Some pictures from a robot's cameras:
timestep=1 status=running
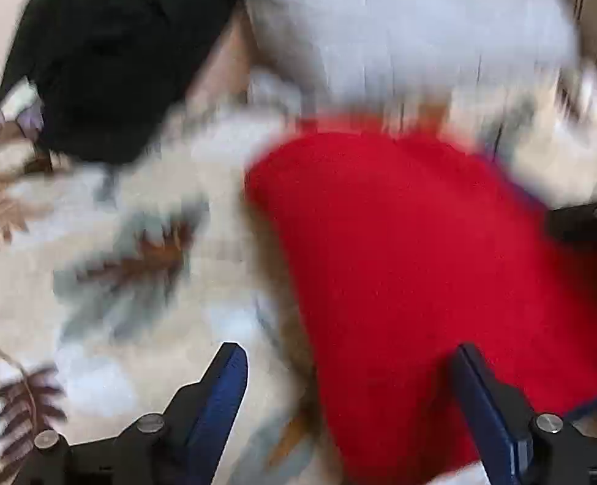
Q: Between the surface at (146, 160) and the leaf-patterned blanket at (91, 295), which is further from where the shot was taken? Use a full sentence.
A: Of the leaf-patterned blanket at (91, 295) and the surface at (146, 160), the camera is farther from the surface at (146, 160).
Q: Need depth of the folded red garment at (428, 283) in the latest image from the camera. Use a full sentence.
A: The z-distance from the camera to the folded red garment at (428, 283) in the latest image is 0.147 m.
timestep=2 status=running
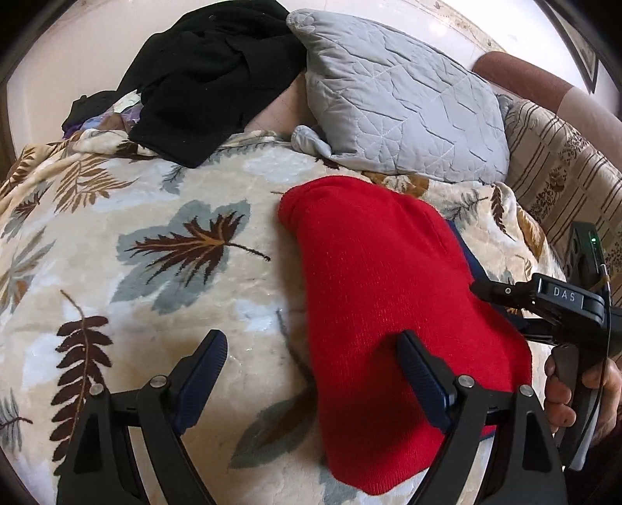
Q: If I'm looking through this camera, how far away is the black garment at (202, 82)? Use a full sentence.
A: The distance from the camera to the black garment at (202, 82) comes out to 0.273 m.
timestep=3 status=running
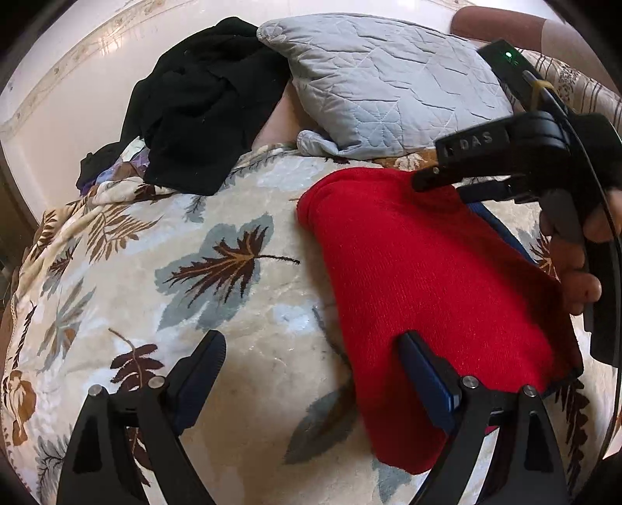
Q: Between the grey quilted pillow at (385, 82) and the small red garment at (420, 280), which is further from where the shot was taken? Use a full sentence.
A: Given the small red garment at (420, 280) and the grey quilted pillow at (385, 82), the farther one from the lens is the grey quilted pillow.
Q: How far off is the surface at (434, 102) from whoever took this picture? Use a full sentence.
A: Seen from the camera, the surface at (434, 102) lies at a depth of 0.302 m.
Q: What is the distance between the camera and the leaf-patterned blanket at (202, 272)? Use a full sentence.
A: From the viewpoint of this photo, the leaf-patterned blanket at (202, 272) is 0.224 m away.
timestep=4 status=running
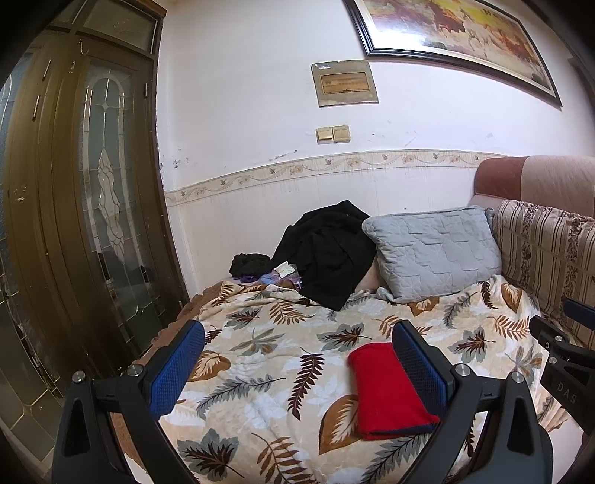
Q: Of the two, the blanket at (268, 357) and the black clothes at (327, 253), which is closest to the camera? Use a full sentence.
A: When the blanket at (268, 357) and the black clothes at (327, 253) are compared by distance to the camera, the closer is the blanket.
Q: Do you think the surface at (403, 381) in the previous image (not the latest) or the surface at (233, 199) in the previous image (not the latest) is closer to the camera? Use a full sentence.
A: Comparing how far the surface at (403, 381) in the previous image (not the latest) and the surface at (233, 199) in the previous image (not the latest) are from the camera, the nearer is the surface at (403, 381) in the previous image (not the latest).
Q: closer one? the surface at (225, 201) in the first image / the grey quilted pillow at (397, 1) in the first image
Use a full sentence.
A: Of the surface at (225, 201) in the first image and the grey quilted pillow at (397, 1) in the first image, the shallower in depth is the surface at (225, 201) in the first image.
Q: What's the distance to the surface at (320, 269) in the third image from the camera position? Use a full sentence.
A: Looking through the camera, the surface at (320, 269) in the third image is about 0.215 m away.
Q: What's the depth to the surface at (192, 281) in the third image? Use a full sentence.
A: Looking through the camera, the surface at (192, 281) in the third image is about 0.216 m away.
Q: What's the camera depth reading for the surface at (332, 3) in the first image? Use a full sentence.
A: The surface at (332, 3) in the first image sits 0.370 m from the camera.
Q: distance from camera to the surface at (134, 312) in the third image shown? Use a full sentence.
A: Judging by eye, the surface at (134, 312) in the third image shown is 0.190 m from the camera.
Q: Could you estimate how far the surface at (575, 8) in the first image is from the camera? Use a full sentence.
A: The surface at (575, 8) in the first image sits 0.449 m from the camera.
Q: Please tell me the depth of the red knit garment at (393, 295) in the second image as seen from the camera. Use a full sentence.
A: Along the camera's viewing axis, the red knit garment at (393, 295) in the second image is 0.132 m out.
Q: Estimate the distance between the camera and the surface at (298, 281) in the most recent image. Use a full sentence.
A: The distance from the camera to the surface at (298, 281) in the most recent image is 0.963 m.
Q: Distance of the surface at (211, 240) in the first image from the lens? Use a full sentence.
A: Looking through the camera, the surface at (211, 240) in the first image is about 0.286 m away.
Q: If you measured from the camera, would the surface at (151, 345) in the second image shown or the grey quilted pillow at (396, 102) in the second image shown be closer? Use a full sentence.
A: When the surface at (151, 345) in the second image shown and the grey quilted pillow at (396, 102) in the second image shown are compared by distance to the camera, the closer is the surface at (151, 345) in the second image shown.
